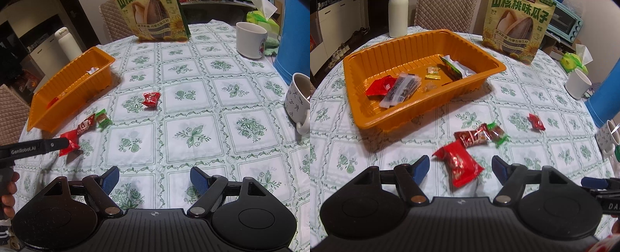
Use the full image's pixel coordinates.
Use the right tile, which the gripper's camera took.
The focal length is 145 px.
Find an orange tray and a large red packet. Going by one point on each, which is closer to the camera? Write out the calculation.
Orange tray: pixel (367, 120), depth: about 13.5 cm
Large red packet: pixel (462, 165), depth: about 16.8 cm
Comparison: 13.5 < 16.8
Answer: orange tray
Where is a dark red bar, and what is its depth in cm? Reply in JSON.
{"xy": [472, 136], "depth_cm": 21.2}
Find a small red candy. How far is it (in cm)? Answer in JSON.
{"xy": [535, 122], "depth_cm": 25.8}
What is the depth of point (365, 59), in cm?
23.5
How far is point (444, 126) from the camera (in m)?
0.230
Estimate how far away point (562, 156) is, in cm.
23.8
